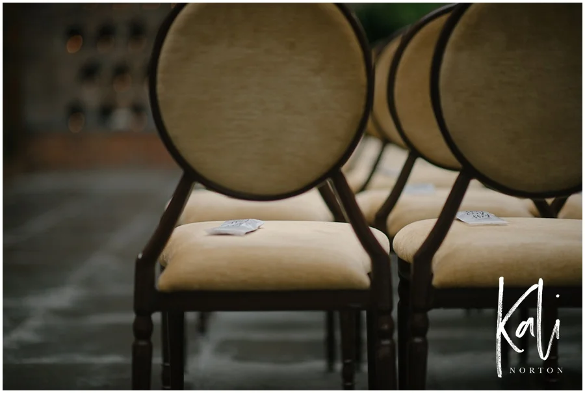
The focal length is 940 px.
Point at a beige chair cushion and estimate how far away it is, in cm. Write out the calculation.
Pixel: (266, 258)
Endpoints: (160, 262), (389, 248)
Apparent size = √((389 − 160)² + (262 − 248)²) = 229 px
Real size ≈ 44.0 cm
Distance = focal length × real size ÷ apparent size = 940 × 44.0 ÷ 229 = 180.6 cm
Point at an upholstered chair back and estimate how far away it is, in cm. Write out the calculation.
Pixel: (261, 93)
Endpoints: (152, 95), (372, 93)
Apparent size = √((372 − 152)² + (95 − 93)²) = 220 px
Real size ≈ 41.9 cm
Distance = focal length × real size ÷ apparent size = 940 × 41.9 ÷ 220 = 179.0 cm
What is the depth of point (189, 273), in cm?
180.6
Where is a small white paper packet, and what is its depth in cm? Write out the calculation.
Pixel: (236, 227)
Endpoints: (207, 231), (263, 223)
Apparent size = √((263 − 207)² + (231 − 223)²) = 57 px
Real size ≈ 11.7 cm
Distance = focal length × real size ÷ apparent size = 940 × 11.7 ÷ 57 = 192.9 cm
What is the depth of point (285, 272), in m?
1.81
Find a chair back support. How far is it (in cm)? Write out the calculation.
Pixel: (419, 92)
Endpoints: (415, 24), (424, 158)
Apparent size = √((424 − 415)² + (158 − 24)²) = 134 px
Real size ≈ 36.2 cm
Distance = focal length × real size ÷ apparent size = 940 × 36.2 ÷ 134 = 253.9 cm
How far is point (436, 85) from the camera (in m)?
1.83
